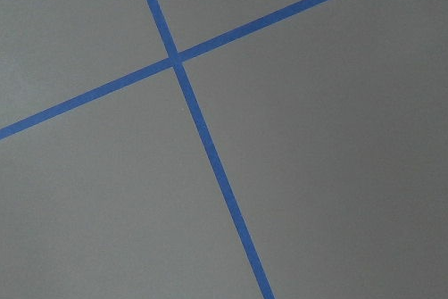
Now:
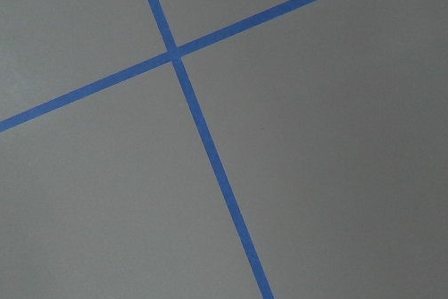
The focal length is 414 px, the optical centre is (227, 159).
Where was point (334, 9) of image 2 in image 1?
[331, 14]
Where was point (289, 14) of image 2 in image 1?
[288, 20]
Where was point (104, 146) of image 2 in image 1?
[107, 150]
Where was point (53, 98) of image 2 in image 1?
[58, 104]
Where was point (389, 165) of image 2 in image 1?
[387, 167]
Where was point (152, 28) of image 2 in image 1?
[153, 34]
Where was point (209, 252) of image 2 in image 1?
[210, 253]
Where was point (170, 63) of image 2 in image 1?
[171, 69]
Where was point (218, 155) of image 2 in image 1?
[218, 158]
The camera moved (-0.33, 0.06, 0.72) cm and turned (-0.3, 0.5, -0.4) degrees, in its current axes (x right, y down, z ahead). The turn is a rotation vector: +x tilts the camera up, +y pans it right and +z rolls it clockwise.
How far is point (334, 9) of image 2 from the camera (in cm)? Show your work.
In image 1: (331, 14)
Lens distortion: small
Without the rotation = (331, 14) rotated by (0.3, -0.5, 0.4) degrees = (328, 13)
Shift in x = 328 - 334 = -6 px, too small to triangulate
Estimated depth: about 38.7 cm
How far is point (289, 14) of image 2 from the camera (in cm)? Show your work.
In image 1: (288, 20)
Lens distortion: small
Without the rotation = (288, 20) rotated by (0.3, -0.5, 0.4) degrees = (285, 18)
Shift in x = 285 - 289 = -4 px, too small to triangulate
Estimated depth: about 39.1 cm
